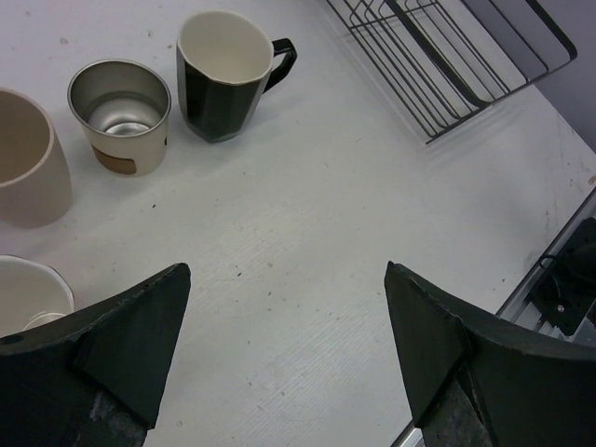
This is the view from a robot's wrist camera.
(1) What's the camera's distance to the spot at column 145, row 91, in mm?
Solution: 332mm or so.
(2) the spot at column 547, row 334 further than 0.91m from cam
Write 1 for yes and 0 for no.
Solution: 0
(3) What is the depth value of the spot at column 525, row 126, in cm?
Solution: Approximately 59.1cm.
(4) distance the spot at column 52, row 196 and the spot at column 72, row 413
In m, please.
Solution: Roughly 0.261m.
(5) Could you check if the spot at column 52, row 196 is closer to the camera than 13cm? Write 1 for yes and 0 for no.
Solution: 0
